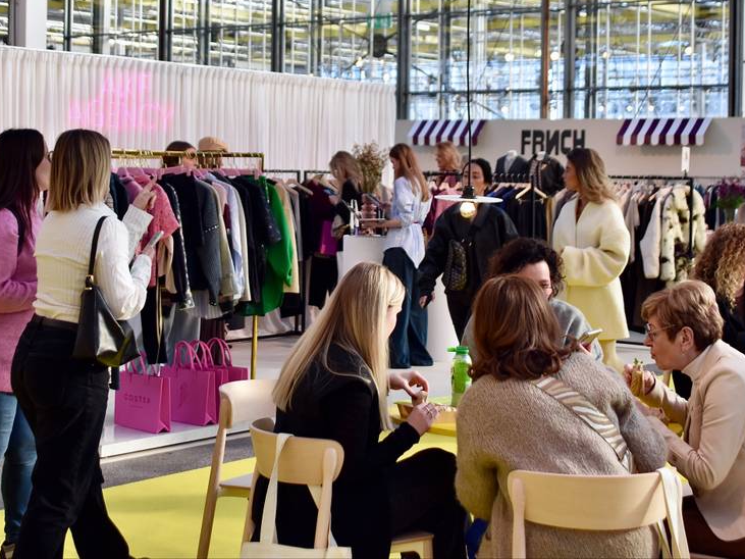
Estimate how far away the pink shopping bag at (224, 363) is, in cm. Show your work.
Endpoints: (219, 337), (234, 381)
Physical size ≈ 25.6 cm
Size in the image = √((234 − 219)² + (381 − 337)²) = 46 px
Focal length ≈ 1360 px
Distance from the camera = focal length × physical size / size in the image = 1360 × 25.6 / 46 = 756.9 cm
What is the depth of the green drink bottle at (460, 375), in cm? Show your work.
Endpoints: (459, 345), (457, 405)
Physical size ≈ 21.1 cm
Size in the image = √((459 − 457)² + (405 − 345)²) = 60 px
Distance from the camera = focal length × physical size / size in the image = 1360 × 21.1 / 60 = 478.3 cm
